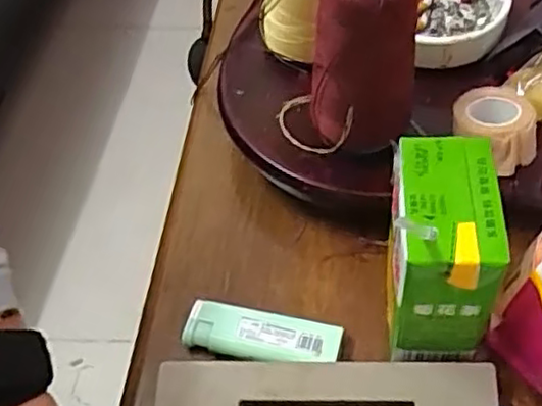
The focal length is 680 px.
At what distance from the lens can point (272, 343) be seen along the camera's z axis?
0.352 metres

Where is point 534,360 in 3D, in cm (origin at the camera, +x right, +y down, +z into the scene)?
(12.9, 7.7, 33.1)

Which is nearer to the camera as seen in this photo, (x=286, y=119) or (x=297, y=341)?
(x=297, y=341)

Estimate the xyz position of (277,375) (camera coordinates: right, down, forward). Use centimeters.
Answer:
(0.4, 7.9, 32.7)

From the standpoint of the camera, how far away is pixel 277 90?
414 mm

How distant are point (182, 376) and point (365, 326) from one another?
0.313 feet

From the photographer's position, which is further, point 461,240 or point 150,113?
point 150,113

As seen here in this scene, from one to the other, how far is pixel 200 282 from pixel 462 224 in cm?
17.0

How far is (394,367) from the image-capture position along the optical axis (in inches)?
12.85

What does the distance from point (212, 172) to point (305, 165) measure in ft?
0.285

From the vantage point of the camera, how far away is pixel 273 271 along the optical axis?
38.9 cm

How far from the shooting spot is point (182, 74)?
1.342 metres

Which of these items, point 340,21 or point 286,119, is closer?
point 340,21

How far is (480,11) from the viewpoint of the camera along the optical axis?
0.442 metres

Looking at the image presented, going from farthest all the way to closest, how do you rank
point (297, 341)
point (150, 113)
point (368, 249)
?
point (150, 113), point (368, 249), point (297, 341)

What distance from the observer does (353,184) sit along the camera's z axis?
365 mm

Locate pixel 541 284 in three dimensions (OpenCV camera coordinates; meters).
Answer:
(0.116, 0.035, 0.287)

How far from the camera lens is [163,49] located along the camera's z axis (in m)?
1.349

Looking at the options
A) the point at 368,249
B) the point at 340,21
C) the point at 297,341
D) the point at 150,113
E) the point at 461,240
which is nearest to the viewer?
the point at 461,240

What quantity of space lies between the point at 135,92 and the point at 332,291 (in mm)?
1105

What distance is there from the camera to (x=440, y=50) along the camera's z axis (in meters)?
0.403

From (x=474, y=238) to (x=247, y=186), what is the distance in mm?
189

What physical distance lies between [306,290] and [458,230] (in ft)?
0.418
